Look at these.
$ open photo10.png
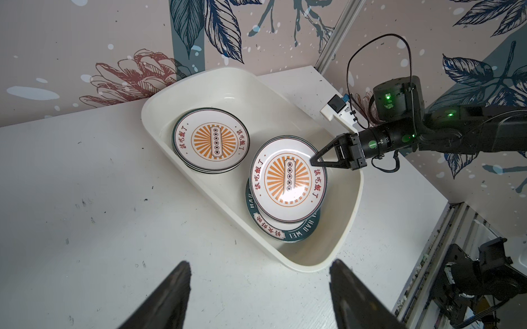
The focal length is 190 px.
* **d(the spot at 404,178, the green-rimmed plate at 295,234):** 48 cm
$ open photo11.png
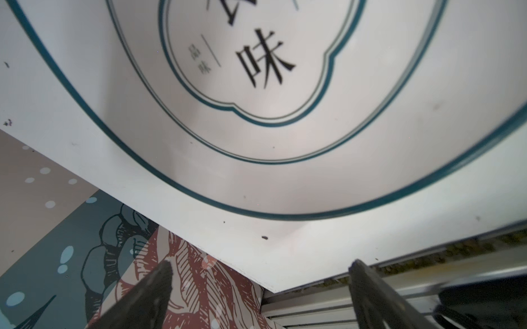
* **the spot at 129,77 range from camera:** 9 cm
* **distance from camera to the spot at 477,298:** 13 cm
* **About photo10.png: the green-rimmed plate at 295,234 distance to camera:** 40 cm
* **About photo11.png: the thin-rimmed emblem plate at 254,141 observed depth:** 10 cm
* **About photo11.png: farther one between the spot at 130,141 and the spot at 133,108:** the spot at 130,141
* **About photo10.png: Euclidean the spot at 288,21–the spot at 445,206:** 76 cm
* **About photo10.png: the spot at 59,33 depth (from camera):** 33 cm
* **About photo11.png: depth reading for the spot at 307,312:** 23 cm
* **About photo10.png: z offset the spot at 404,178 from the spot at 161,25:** 23 cm
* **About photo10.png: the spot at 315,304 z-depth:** 37 cm
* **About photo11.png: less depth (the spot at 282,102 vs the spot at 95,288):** the spot at 282,102
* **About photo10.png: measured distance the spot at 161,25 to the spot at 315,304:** 63 cm
